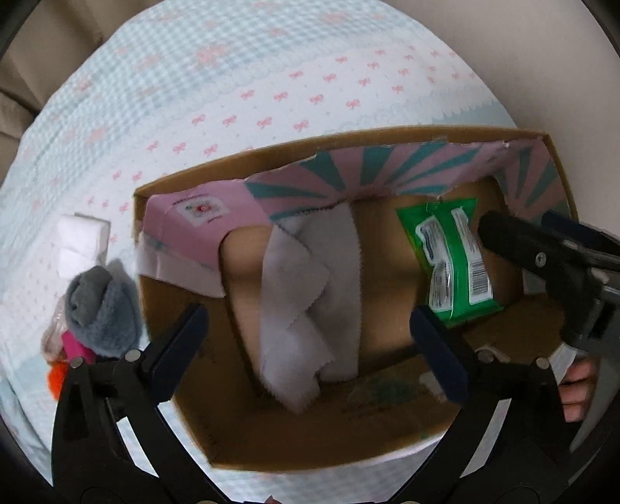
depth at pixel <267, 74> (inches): 10
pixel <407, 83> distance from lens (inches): 10
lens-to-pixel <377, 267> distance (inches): 8
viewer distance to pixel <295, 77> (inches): 10
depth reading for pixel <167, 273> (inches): 5
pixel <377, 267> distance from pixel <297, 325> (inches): 3
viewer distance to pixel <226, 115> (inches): 10
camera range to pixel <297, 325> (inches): 7
